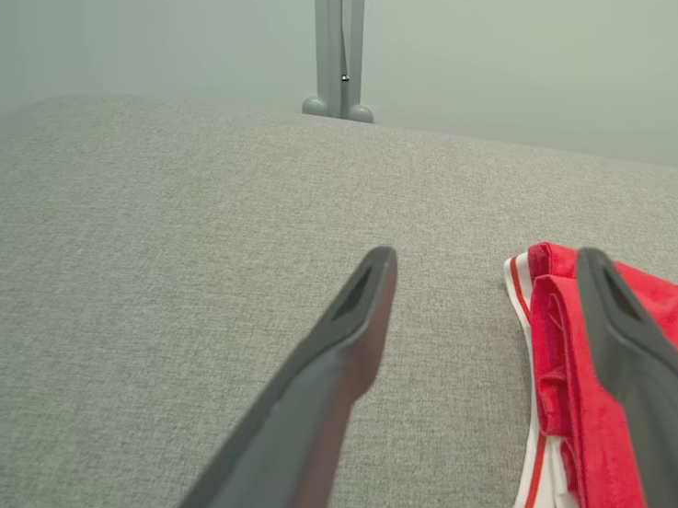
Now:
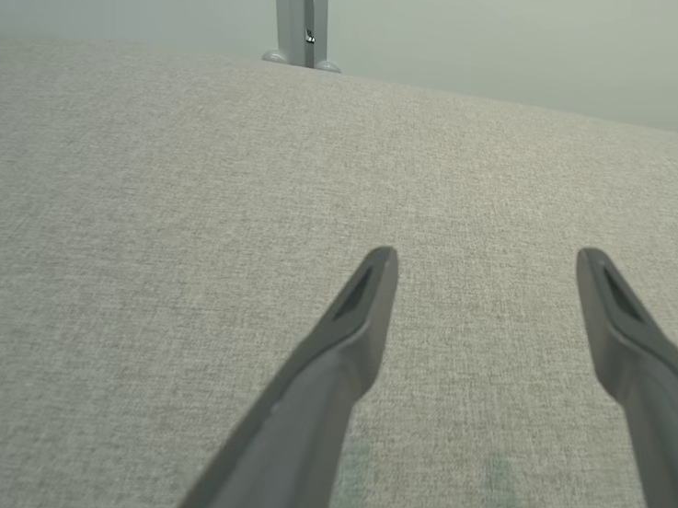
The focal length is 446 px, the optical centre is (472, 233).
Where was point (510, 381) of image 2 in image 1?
[522, 388]
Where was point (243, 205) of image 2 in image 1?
[309, 248]
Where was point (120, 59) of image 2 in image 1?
[198, 120]
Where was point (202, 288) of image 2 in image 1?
[285, 315]
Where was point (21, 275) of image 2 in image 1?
[149, 305]
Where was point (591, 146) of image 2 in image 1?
[596, 187]
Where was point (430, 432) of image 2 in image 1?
[460, 426]
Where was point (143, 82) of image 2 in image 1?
[219, 141]
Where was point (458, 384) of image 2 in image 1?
[481, 390]
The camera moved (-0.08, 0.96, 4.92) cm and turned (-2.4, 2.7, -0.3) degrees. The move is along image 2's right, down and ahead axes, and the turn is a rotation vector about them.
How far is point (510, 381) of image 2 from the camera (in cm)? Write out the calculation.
Match in image 1: (522, 388)
Lens distortion: small
With the camera's turn undone = (522, 388) rotated by (2.4, -2.7, 0.3) degrees = (500, 367)
Shift in y = 367 - 381 = -14 px
Pixels from centre = 367 - 233 = 134 px
Depth = (focal length * move down - pixels from centre * move ahead) / shift = (446 * 0.96 - 134 * 4.92) / (-14) = (428.16 - 659.28) / (-14) = -231.12 / (-14) = 16.5 cm
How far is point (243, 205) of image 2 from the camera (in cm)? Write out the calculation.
Match in image 1: (309, 248)
Lens distortion: small
With the camera's turn undone = (309, 248) rotated by (2.4, -2.7, 0.3) degrees = (285, 228)
Shift in x = 285 - 243 = 42 px
Pixels from centre = 285 - 472 = -187 px
Depth = (focal length * move right - pixels from centre * move ahead) / shift = (446 * (-0.08) - (-187) * 4.92) / 42 = (-35.68 - (-920.04)) / 42 = 884.36 / 42 = 21.1 cm
